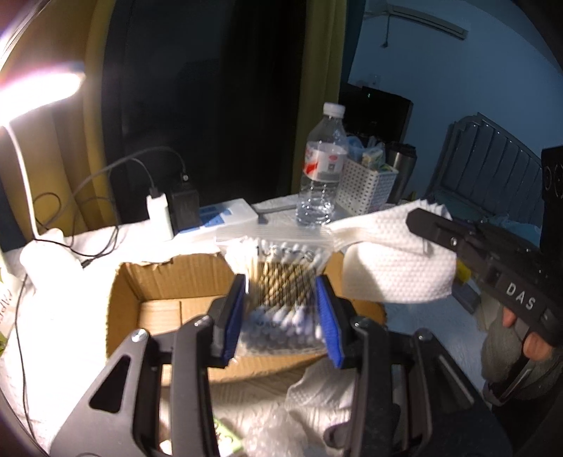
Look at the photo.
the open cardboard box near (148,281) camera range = 0.208 meters
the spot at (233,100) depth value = 0.693 meters
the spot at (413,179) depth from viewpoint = 1.784 meters
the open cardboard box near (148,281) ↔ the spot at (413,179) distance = 2.216 meters
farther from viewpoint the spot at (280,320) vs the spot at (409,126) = the spot at (409,126)
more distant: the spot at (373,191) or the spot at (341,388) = the spot at (373,191)
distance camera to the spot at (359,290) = 0.164 meters
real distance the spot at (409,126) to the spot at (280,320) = 2.125 meters
